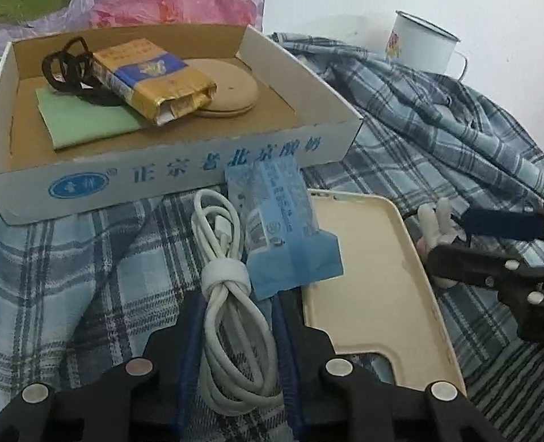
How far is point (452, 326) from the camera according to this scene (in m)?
0.177

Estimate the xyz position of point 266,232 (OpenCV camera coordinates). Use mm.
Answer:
(-2, 5, 149)

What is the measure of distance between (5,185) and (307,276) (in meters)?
0.147

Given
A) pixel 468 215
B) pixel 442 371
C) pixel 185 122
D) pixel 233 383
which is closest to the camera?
pixel 233 383

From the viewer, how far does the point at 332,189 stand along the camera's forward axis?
23.7cm

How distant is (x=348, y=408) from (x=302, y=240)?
8.6cm

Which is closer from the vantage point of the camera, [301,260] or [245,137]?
[301,260]

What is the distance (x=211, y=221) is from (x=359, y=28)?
0.490 meters

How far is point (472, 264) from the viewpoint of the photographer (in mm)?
156

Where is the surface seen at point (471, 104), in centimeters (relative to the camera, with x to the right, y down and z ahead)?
(28.1, -15.7, 40.7)

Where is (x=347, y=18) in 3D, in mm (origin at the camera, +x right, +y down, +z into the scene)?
(126, -315, 473)

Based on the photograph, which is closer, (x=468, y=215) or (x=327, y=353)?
(x=327, y=353)

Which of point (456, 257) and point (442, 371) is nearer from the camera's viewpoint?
point (442, 371)

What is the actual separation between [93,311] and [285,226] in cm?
9.3

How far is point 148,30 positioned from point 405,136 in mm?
265

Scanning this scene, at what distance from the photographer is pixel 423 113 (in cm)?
33.2

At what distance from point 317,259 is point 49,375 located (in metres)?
0.119

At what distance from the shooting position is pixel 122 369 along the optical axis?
7.2 centimetres

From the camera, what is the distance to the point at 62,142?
189 millimetres

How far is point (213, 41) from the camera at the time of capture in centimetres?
31.5

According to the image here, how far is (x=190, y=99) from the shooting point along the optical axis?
8.87 inches

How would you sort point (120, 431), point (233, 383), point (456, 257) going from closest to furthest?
point (120, 431) → point (233, 383) → point (456, 257)

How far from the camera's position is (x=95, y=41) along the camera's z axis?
9.88 inches
